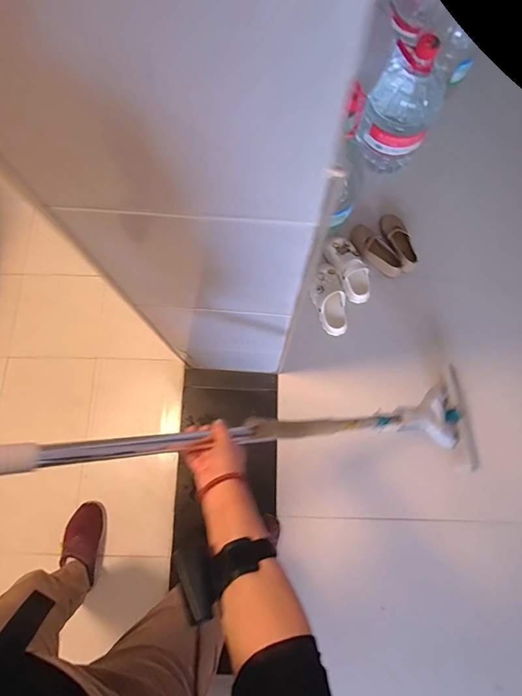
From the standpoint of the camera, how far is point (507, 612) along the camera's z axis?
1165mm

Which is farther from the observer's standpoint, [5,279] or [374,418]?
[5,279]

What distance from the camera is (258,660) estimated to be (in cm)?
33.5

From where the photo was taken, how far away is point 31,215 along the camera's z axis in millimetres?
1363

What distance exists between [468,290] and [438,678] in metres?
1.498

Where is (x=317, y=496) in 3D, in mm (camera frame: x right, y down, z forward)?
(178, 469, 1206)

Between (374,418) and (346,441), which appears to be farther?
(346,441)

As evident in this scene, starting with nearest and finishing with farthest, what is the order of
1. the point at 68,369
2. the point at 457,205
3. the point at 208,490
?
the point at 208,490
the point at 68,369
the point at 457,205

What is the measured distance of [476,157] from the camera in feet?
5.659

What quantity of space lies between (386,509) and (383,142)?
1212 millimetres

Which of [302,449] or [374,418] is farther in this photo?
[302,449]

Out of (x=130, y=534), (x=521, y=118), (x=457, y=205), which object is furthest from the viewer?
(x=457, y=205)

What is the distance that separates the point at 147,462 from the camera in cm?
119.1

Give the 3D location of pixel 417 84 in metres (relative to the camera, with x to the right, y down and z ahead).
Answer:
(0.473, -0.794, 1.151)

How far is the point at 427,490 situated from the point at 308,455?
1.273ft

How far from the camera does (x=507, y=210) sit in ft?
5.502

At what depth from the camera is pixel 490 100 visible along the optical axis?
63.04 inches

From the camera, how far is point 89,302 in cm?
133.8

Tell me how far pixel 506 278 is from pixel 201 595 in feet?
5.934

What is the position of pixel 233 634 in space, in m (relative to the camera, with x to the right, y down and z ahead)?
(-0.026, 0.272, 0.363)

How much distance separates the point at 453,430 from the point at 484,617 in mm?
609

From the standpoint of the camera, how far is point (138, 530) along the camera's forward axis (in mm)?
1155

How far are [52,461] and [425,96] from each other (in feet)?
4.563
